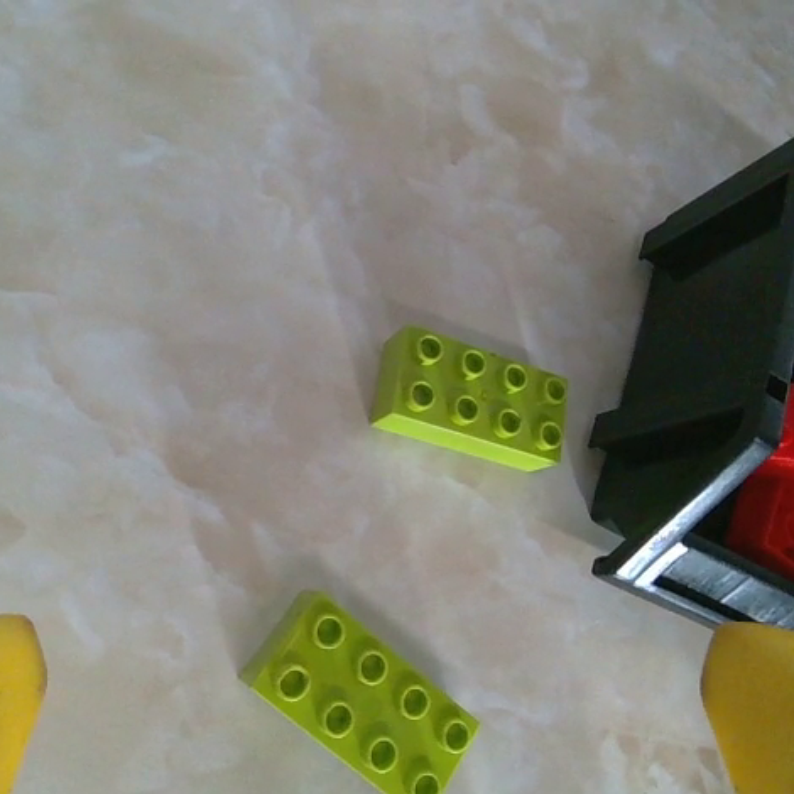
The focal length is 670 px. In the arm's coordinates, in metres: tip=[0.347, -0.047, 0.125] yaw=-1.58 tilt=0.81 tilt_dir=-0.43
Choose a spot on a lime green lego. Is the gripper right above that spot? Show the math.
Lime green lego: at (320, 668)
Going straight down, the gripper lands at: (219, 622)
Offset right in the picture ≈ 0.025 m
Offset up in the picture ≈ -0.012 m
Picture right, in the arm's axes = (cos(yaw), sin(yaw)) = (cos(-1.58), sin(-1.58)) = (-0.009, -1.000)
Picture up, in the arm's axes = (-sin(yaw), cos(yaw)) = (1.000, -0.009)
Move = offset right × picture right + offset up × picture up = 0.025 × (-0.009, -1.000) + (-0.012) × (1.000, -0.009) = (-0.012, -0.025) m
Goal = tip + move = (0.347, -0.047) + (-0.012, -0.025) = (0.335, -0.072) m
Distance to move = √((-0.012)² + (-0.025)²) = 0.028 m
Lined up (within 0.02 m)? 0.028 ≥ 0.02, so no
